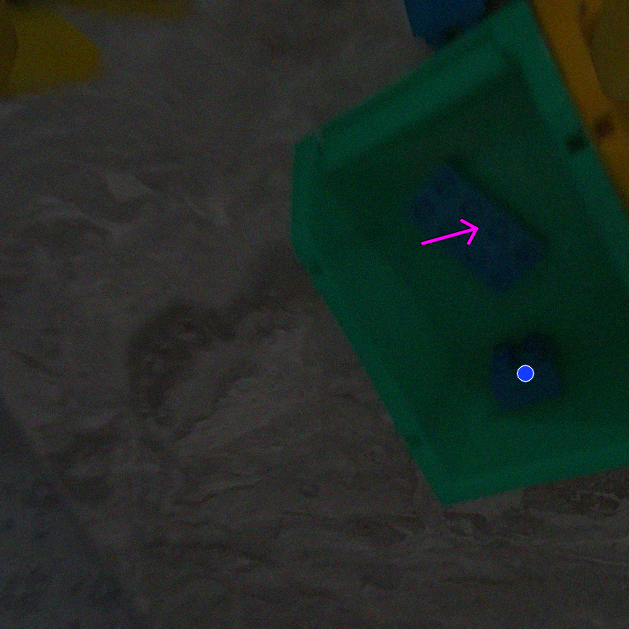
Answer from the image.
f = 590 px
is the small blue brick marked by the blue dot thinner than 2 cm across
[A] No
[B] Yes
A

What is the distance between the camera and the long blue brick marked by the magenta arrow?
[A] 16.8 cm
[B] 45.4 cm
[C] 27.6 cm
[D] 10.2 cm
C

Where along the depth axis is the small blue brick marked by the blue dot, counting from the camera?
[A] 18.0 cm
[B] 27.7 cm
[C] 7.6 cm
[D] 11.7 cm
B

